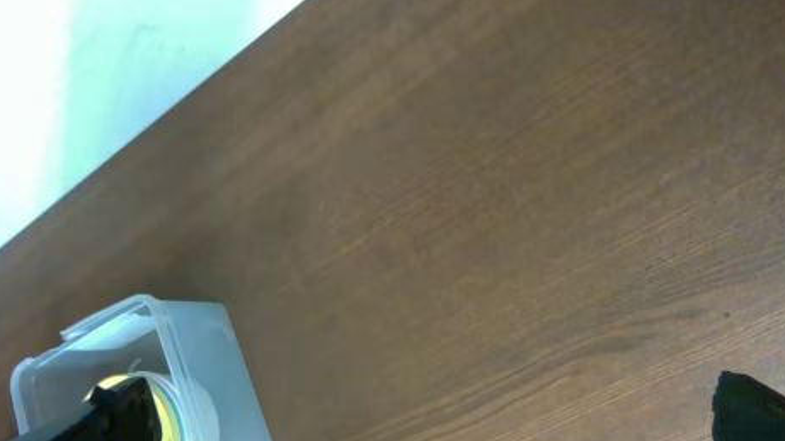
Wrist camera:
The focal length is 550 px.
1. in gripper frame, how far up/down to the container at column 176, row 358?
21.7 centimeters down.
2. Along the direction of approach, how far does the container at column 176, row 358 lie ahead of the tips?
Roughly 26.9 centimeters.
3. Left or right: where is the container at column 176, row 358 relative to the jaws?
Left.
